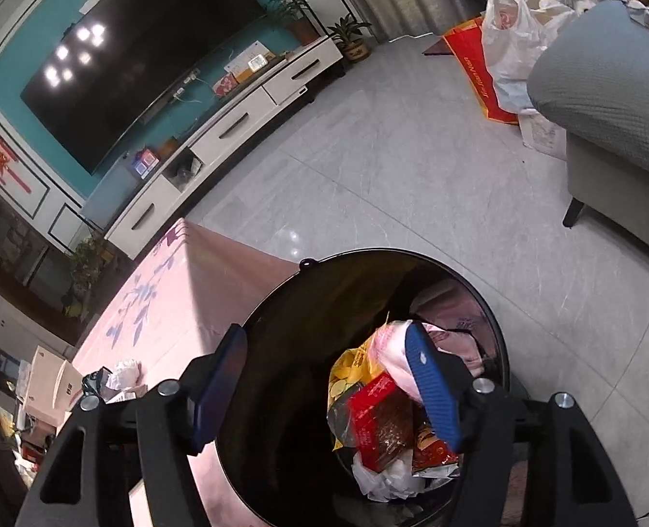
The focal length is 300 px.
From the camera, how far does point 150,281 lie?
1.590 ft

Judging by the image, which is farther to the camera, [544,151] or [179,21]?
[179,21]

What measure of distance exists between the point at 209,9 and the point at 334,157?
1533 millimetres

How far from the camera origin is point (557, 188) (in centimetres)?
57.2

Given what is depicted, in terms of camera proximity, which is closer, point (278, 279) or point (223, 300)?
point (223, 300)

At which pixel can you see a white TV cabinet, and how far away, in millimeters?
(236, 117), 1676 millimeters

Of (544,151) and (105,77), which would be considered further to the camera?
(105,77)

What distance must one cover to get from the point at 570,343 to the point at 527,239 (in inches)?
10.44

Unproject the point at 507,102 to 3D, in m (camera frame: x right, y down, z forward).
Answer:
(0.495, -0.432, 0.606)

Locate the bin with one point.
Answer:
[381, 253]

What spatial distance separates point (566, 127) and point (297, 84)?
1.817 m

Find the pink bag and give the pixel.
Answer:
(393,354)

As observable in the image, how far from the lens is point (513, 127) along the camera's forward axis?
76.0cm

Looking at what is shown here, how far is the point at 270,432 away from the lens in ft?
0.838

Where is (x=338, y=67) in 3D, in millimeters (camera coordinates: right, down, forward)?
(97, -1425, 1825)

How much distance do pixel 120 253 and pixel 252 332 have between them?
6.747ft

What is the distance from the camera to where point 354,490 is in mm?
257

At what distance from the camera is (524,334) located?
476mm

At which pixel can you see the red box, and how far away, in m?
[376, 422], 0.216 m

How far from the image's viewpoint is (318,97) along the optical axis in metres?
1.816

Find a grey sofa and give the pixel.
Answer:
[623, 97]

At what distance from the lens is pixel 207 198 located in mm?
1815
